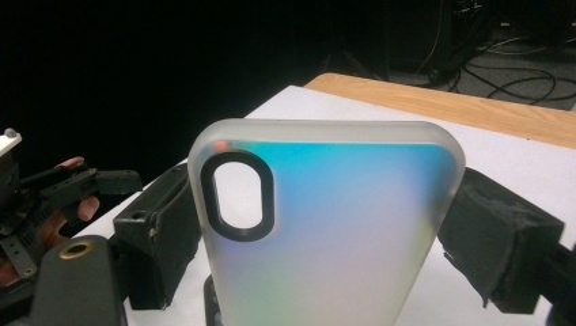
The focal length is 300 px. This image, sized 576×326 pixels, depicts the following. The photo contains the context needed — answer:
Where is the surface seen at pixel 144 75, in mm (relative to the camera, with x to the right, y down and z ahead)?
(-423, -259, 872)

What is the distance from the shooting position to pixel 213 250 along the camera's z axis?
0.279 feet

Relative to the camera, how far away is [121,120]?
2.781 ft

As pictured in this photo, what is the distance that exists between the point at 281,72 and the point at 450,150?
1362 mm

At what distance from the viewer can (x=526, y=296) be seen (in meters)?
0.07

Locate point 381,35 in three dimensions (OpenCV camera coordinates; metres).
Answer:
(0.449, -0.606, 1.408)

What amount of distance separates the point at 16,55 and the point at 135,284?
0.84 metres

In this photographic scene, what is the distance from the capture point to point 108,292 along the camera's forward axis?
5.1 cm

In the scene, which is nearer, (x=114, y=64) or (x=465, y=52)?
(x=114, y=64)

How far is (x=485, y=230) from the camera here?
0.07 meters

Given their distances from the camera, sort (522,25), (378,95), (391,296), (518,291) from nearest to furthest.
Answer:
1. (518,291)
2. (391,296)
3. (378,95)
4. (522,25)

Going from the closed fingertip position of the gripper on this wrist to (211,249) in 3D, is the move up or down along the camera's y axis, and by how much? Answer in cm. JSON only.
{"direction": "down", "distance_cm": 1.8}

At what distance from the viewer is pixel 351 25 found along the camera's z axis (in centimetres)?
141.9

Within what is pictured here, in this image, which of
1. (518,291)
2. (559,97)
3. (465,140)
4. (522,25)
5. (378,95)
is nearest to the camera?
(518,291)

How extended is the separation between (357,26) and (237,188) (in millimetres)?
1292

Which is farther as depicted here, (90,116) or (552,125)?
(90,116)

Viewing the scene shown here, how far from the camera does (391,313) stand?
0.10 meters

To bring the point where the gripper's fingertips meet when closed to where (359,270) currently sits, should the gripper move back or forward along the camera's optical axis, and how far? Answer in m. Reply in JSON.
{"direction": "back", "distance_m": 0.023}

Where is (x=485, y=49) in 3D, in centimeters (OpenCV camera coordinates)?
(112.9, -64.3, 166.7)

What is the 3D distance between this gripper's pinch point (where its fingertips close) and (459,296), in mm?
197

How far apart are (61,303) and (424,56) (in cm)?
165.1

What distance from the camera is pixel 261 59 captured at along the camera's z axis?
1.25m

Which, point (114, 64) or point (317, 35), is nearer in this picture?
point (114, 64)

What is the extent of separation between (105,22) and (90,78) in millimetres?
149

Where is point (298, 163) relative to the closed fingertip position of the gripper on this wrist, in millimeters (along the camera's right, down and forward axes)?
(-6, -6, -42)

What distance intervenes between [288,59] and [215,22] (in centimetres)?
42.4

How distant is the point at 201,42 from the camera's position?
1.00m
